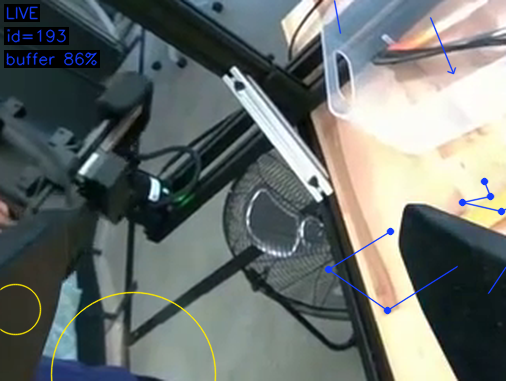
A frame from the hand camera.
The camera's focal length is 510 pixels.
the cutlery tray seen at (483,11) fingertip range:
40 centimetres
